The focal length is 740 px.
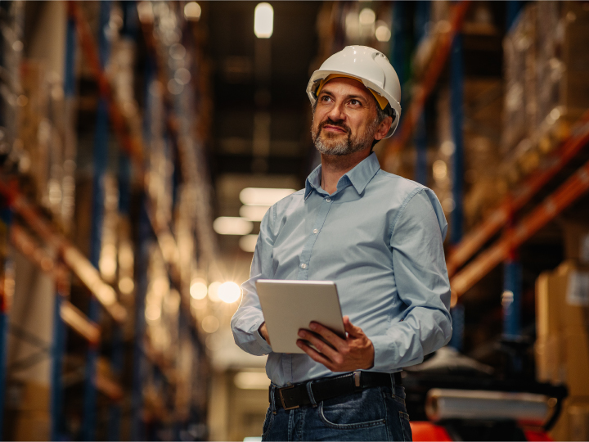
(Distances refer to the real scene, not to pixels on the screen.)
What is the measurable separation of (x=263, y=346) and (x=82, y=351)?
7.30 m

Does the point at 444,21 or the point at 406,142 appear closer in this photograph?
the point at 444,21

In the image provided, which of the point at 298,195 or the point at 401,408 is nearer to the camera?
the point at 401,408

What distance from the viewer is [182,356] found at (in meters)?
15.9

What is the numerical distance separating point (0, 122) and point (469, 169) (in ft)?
15.4

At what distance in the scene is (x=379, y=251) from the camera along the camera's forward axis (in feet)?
6.69

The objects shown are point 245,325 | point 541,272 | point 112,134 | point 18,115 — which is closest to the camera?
point 245,325

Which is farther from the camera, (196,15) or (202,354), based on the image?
(202,354)

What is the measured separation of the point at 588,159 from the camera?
5039 millimetres

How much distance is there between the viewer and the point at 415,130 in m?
8.84

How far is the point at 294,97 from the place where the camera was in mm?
18703

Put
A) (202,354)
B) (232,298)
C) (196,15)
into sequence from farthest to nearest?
(232,298) > (202,354) > (196,15)

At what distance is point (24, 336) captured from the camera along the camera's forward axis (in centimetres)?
598

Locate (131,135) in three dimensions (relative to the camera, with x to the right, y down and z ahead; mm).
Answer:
(-1961, -1027, 8922)

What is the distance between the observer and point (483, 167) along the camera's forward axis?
7.05 metres

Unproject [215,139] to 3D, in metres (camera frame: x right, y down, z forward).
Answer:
(-2.23, -2.30, 20.94)

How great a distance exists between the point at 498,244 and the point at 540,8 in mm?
1988

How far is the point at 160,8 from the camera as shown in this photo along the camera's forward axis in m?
10.7

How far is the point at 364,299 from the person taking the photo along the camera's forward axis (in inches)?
79.0

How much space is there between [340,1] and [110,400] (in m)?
8.27

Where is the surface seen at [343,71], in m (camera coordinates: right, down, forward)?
(0.14, -0.44, 2.19)

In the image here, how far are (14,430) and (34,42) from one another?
312cm

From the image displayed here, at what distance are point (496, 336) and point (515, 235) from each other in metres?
3.38
